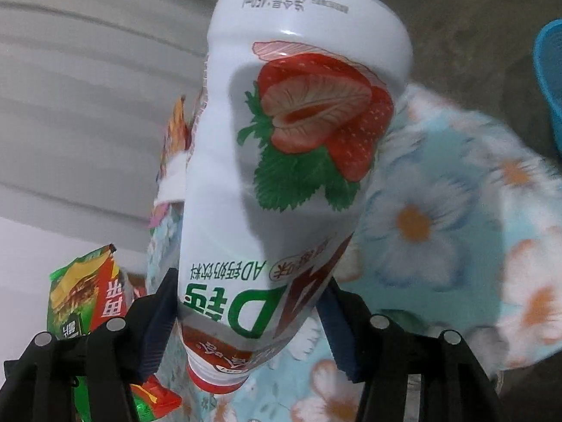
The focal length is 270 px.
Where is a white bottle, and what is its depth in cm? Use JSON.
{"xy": [309, 60], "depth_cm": 5.1}
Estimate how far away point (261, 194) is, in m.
0.06
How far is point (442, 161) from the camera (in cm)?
9.9
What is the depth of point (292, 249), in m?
0.07
